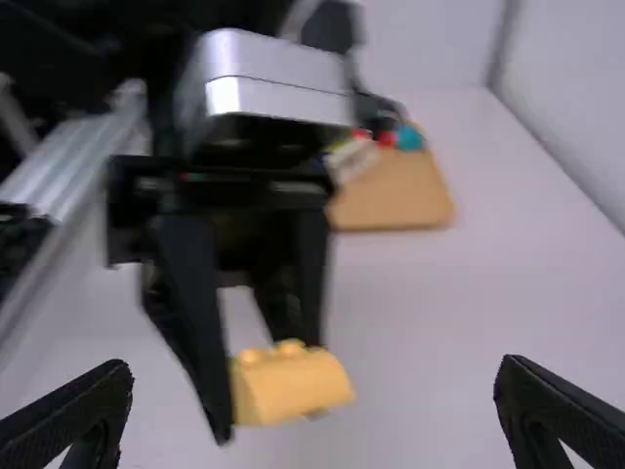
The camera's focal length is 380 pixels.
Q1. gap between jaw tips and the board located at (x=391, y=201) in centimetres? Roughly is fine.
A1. 43 cm

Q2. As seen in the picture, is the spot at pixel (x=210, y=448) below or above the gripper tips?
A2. below

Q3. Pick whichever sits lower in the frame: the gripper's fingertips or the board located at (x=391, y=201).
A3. the gripper's fingertips

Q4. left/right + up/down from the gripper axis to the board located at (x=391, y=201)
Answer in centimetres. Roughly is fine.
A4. right by 10 cm and down by 10 cm

